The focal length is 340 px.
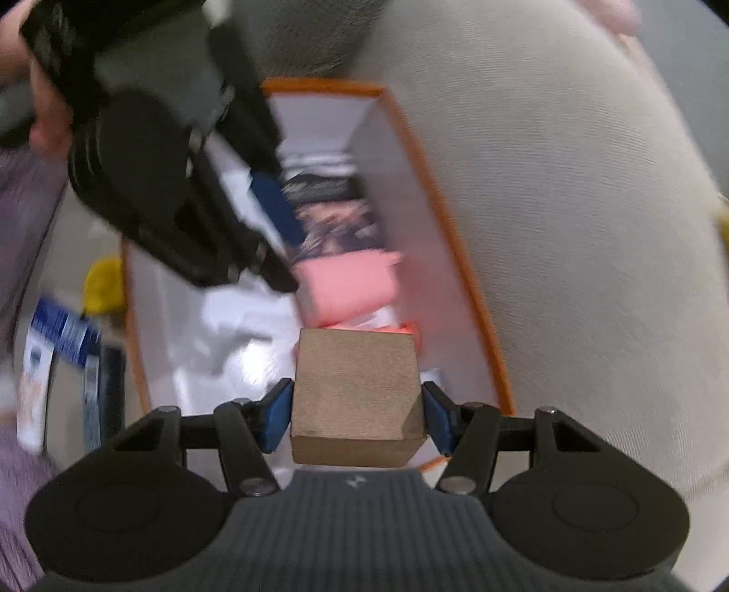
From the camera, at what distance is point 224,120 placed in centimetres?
13.5

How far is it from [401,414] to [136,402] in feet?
0.774

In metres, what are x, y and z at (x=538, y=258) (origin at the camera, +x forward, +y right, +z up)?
(0.224, 0.130, 0.032)

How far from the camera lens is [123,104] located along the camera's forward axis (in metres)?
0.062

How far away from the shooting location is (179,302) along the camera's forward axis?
0.851 feet

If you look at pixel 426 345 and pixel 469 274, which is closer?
pixel 469 274

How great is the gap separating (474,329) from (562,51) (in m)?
0.241

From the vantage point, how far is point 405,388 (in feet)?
0.417

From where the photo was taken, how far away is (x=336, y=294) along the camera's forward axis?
0.844ft

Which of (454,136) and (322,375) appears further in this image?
(454,136)

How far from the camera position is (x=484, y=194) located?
245mm

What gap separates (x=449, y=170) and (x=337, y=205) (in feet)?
0.376

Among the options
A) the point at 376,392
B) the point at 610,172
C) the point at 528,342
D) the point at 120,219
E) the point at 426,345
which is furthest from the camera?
the point at 426,345

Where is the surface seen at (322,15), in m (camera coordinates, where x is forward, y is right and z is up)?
(0.225, -0.038, 0.267)

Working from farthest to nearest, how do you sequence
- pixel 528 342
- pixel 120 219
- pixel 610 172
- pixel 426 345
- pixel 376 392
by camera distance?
1. pixel 426 345
2. pixel 528 342
3. pixel 610 172
4. pixel 376 392
5. pixel 120 219

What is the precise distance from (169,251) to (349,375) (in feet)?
0.268

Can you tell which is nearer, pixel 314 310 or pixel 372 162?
pixel 314 310

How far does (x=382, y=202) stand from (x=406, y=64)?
0.146 meters

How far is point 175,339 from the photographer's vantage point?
0.817ft

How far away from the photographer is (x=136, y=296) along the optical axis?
156 mm

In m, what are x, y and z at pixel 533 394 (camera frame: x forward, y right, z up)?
(0.239, 0.138, -0.074)

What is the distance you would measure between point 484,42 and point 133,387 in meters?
0.423

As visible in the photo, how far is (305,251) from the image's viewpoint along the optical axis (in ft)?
0.952
